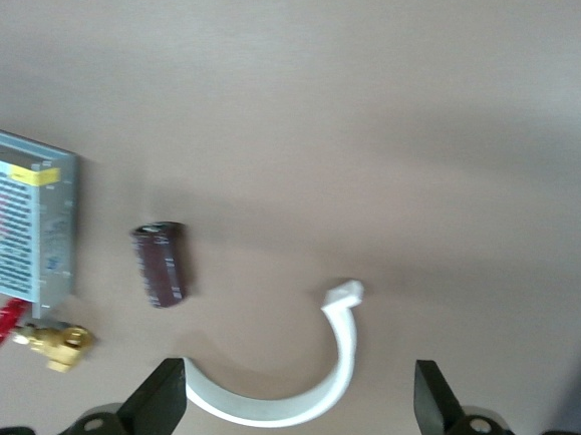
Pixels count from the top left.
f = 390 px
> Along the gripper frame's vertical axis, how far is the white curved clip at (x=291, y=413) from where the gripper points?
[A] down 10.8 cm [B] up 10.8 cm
[A]
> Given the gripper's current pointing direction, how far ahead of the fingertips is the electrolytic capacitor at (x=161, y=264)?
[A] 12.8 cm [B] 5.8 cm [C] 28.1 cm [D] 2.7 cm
[A]
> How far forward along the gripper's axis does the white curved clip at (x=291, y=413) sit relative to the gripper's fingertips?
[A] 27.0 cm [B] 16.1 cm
[B]
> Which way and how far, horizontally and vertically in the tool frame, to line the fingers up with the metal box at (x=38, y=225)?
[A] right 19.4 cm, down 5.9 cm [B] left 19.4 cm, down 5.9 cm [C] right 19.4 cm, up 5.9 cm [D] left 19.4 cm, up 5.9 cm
[D]
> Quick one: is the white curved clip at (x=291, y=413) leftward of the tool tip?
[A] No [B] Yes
[B]
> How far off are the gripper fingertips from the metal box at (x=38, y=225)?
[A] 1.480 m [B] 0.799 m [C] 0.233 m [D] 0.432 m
[C]
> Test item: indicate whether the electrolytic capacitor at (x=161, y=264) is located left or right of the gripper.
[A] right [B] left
[B]
